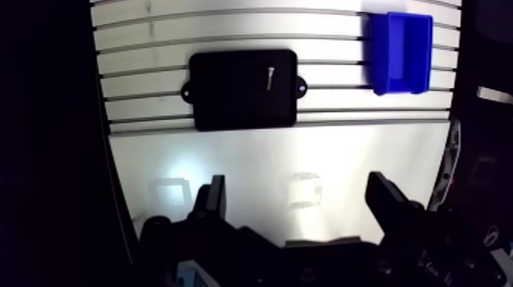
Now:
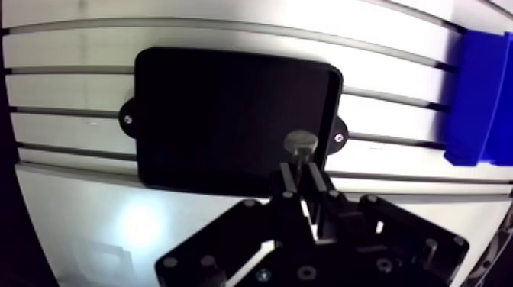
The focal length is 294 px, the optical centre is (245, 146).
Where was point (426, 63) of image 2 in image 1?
[350, 39]
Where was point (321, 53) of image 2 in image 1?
[284, 44]
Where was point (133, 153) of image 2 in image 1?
[191, 112]
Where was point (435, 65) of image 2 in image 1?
[356, 39]
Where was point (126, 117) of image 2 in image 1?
[185, 92]
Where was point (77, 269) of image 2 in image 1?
[149, 207]
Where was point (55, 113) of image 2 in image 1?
[137, 97]
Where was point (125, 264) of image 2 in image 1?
[185, 190]
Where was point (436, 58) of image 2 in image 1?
[356, 34]
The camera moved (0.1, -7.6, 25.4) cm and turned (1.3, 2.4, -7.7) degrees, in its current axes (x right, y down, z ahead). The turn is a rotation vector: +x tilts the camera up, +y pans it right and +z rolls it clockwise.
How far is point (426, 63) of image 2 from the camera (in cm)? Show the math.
In image 1: (350, 39)
Lens distortion: too large to triangulate
Depth by eye ≈ 28.3 cm
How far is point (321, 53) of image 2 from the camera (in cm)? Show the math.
In image 1: (284, 44)
Lens distortion: too large to triangulate
Depth by eye ≈ 27.3 cm
